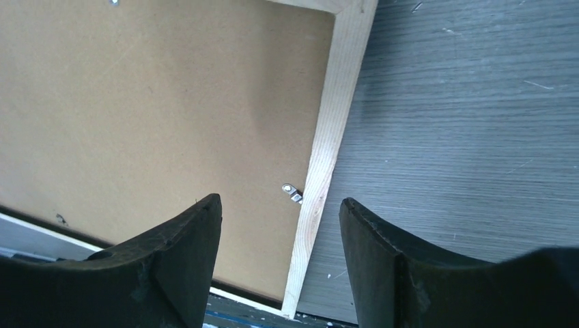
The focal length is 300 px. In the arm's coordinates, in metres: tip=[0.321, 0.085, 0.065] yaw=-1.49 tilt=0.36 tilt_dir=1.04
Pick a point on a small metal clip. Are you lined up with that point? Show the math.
Small metal clip: pixel (288, 188)
Spot straight below the gripper: (306, 142)
Gap right in the image ≈ -0.013 m
Gap up in the image ≈ -0.045 m
Image right, in the arm's axes = (cos(yaw), sin(yaw)) = (cos(-1.49), sin(-1.49)) = (0.081, -0.997)
Image up, in the arm's axes = (-sin(yaw), cos(yaw)) = (0.997, 0.081)
Move = gap right · image right + gap up · image up = -0.013 · (0.081, -0.997) + (-0.045) · (0.997, 0.081) = (-0.046, 0.009) m
Goal = tip + move = (0.321, 0.085) + (-0.046, 0.009) = (0.275, 0.094) m
Distance to move = √((-0.046)² + 0.009²) = 0.047 m
Lined up (within 0.02 m)? 0.047 ≥ 0.02, so no
